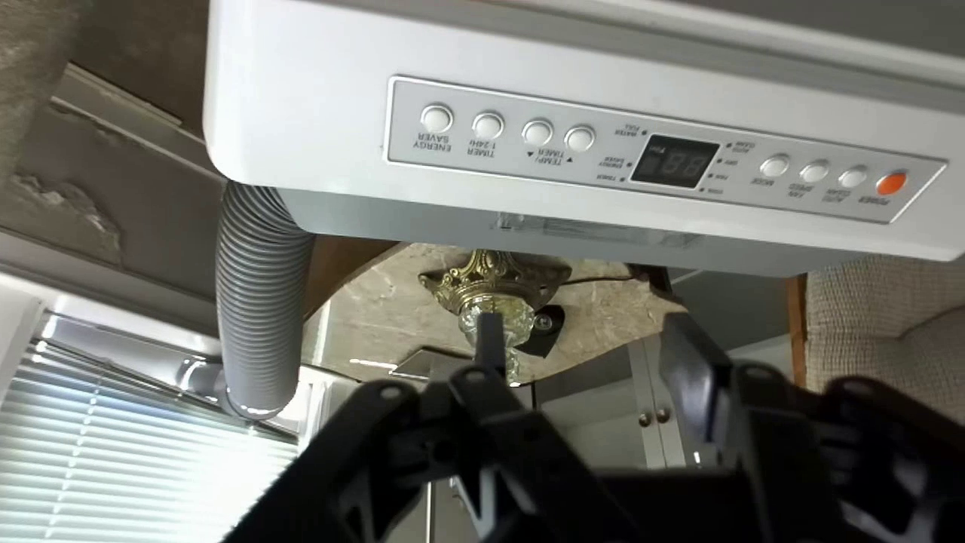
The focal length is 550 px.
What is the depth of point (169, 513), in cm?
104.3
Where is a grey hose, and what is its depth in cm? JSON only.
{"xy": [262, 253], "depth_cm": 75.8}
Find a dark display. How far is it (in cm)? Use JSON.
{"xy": [675, 159], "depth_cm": 29.9}
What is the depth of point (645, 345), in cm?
161.2
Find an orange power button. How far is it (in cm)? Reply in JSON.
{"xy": [893, 182], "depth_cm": 32.4}
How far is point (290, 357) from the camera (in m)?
0.94
